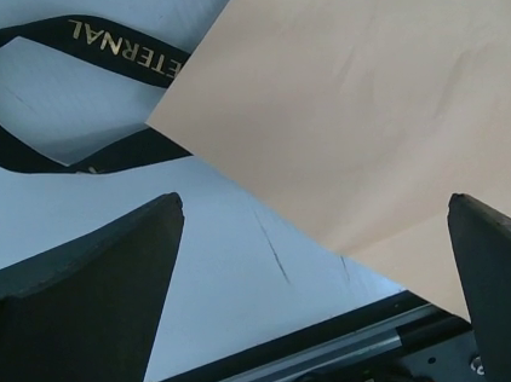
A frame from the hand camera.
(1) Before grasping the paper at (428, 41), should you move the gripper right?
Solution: yes
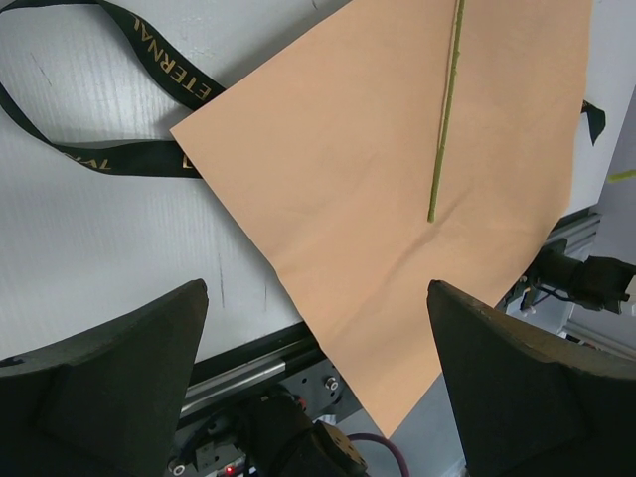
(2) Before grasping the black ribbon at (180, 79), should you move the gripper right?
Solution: no
